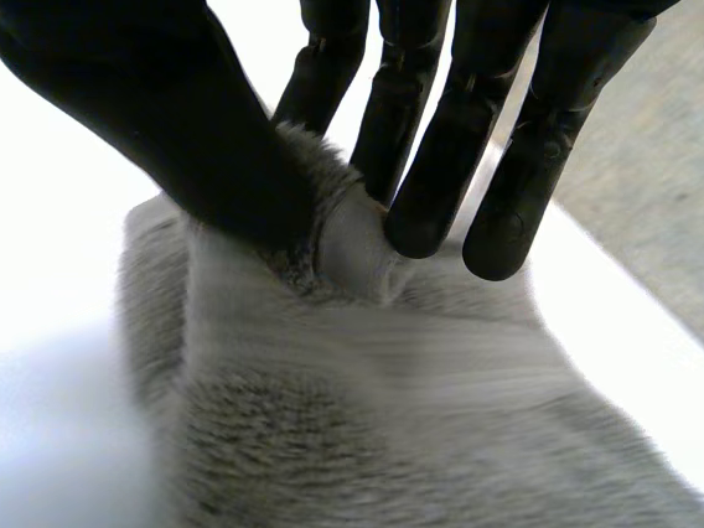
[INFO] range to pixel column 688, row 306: 538 millimeters
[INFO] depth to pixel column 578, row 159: 664 millimeters
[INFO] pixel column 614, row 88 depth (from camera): 638 millimeters
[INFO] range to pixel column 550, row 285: 397 millimeters
